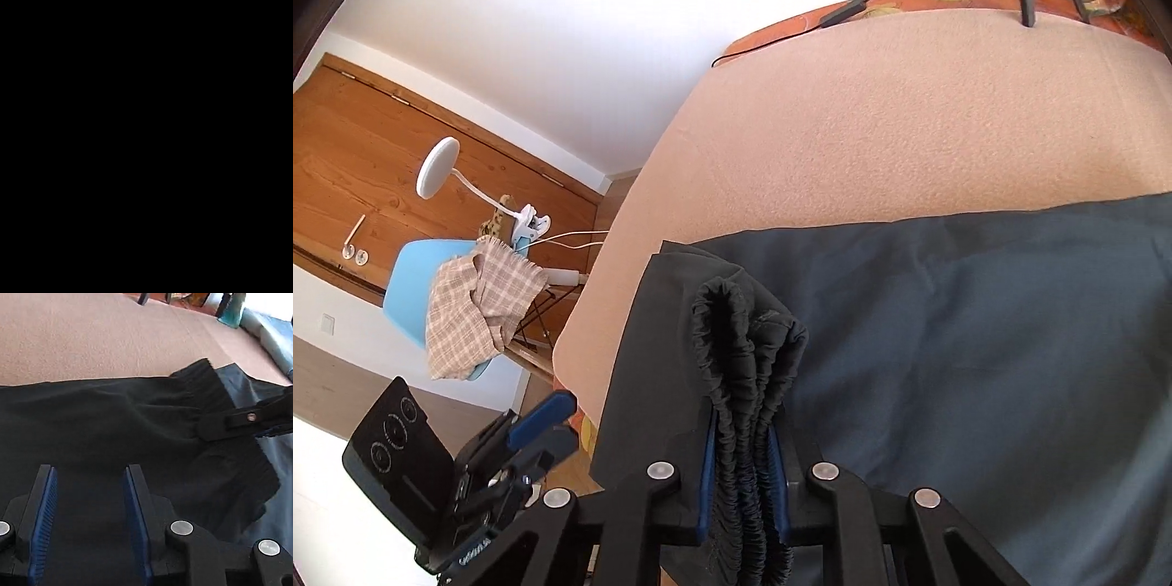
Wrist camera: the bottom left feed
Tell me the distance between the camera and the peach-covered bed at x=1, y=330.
0.311 m.
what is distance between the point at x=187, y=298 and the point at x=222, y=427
0.553 m.
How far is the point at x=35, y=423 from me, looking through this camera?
0.224 m.
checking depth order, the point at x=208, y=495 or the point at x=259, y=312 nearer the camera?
The point at x=208, y=495.
